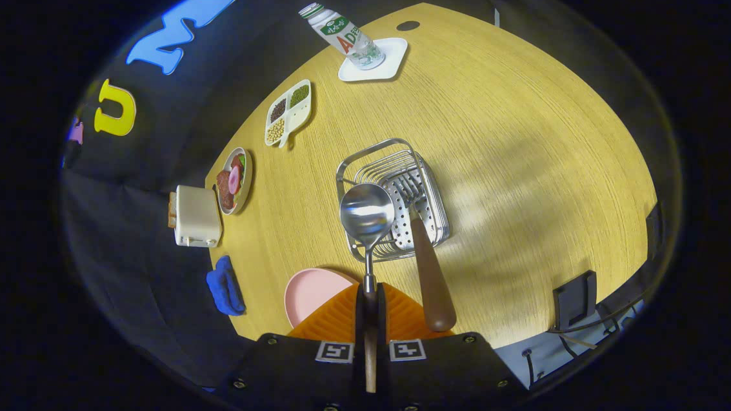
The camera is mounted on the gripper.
Prompt: Is the toaster near column 195, row 215 further back in the scene than the spot at column 273, row 279? True or false?
Response: True

Prompt: Straight-line distance, the toaster near column 195, row 215 to the plate near column 312, row 291?
Response: Approximately 18.7 inches

Prompt: Tell me the distance from the viewpoint to the plate near column 312, row 291.
Response: Approximately 11.6 inches

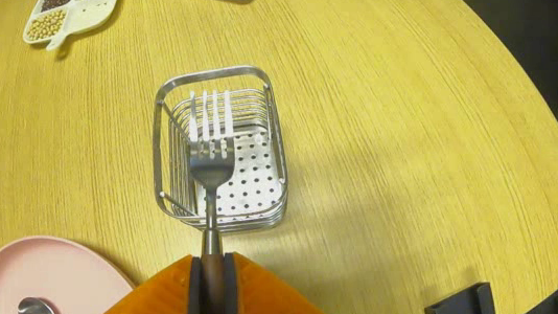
Prompt: Is the pink plate near column 61, row 275 further back in the scene than the spot at column 112, row 162? True or false?
Response: False

Prompt: Straight-line distance, the table near column 395, row 80 to the spot at column 53, row 59?
Response: Approximately 15.7 inches

Prompt: Tell me the distance from the viewpoint to the table near column 395, row 80.
Response: Approximately 12.0 inches

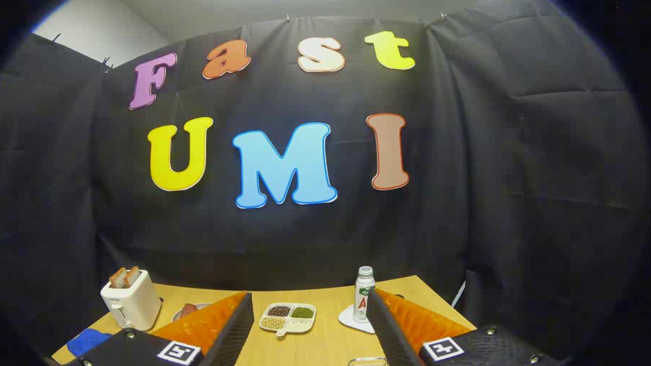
Prompt: Is the spot at column 325, row 313 further back in the scene than the table near column 306, row 364? True or false?
Response: True

Prompt: Straight-line distance, the table near column 306, row 364 to the spot at column 311, row 165?
Response: Approximately 26.9 inches

Prompt: Tell me the distance from the viewpoint to the spot at column 239, row 203.
Response: Approximately 30.8 inches

